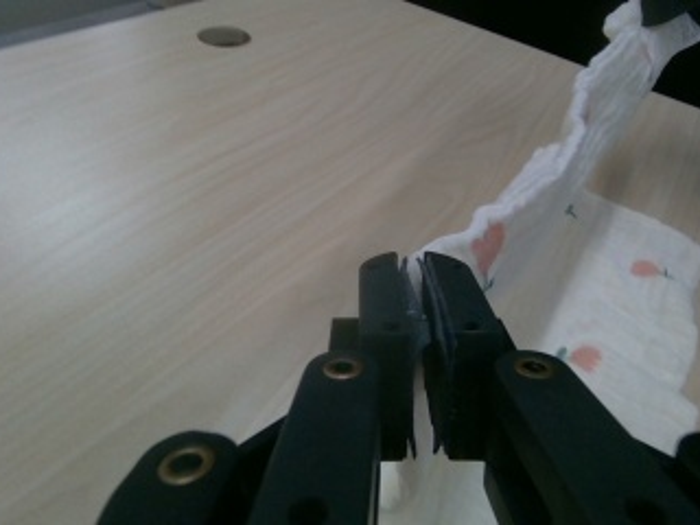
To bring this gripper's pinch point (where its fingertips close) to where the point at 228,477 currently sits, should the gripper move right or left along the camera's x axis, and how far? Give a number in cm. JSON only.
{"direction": "left", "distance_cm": 2.8}

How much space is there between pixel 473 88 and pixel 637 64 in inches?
8.33

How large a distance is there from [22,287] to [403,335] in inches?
8.91

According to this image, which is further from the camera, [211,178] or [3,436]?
[211,178]

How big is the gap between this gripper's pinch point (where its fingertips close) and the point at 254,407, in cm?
11.6

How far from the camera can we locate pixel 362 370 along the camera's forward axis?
72 mm

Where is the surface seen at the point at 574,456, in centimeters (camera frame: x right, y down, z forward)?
(2.6, 2.2, 5.4)

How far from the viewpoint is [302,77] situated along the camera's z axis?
16.24 inches

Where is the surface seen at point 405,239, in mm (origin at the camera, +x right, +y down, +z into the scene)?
(34, -14, 283)

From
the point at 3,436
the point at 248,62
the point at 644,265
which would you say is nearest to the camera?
the point at 3,436

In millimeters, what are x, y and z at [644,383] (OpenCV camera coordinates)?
(145, 60, 228)

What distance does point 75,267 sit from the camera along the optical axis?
0.797 feet

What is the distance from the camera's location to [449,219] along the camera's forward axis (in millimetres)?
300

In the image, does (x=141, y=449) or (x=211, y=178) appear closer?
(x=141, y=449)

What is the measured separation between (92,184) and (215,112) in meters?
0.110

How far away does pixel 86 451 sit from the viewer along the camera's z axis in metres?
0.183

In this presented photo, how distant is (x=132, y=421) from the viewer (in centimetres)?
19.3

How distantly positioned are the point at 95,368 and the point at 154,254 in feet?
0.226

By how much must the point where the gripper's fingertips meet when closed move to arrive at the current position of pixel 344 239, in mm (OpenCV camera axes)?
(-16, -21, 165)

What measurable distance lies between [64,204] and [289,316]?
150 millimetres

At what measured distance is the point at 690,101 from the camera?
1.641 feet

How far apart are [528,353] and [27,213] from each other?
28.5 cm

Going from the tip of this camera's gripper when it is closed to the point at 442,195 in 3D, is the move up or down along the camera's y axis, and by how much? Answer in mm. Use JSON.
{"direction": "up", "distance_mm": 52}

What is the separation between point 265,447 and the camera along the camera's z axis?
0.066 meters

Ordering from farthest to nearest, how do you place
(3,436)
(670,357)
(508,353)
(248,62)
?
(248,62) > (670,357) > (3,436) > (508,353)

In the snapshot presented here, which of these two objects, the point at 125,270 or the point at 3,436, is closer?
the point at 3,436

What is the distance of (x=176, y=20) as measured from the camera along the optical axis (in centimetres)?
46.6
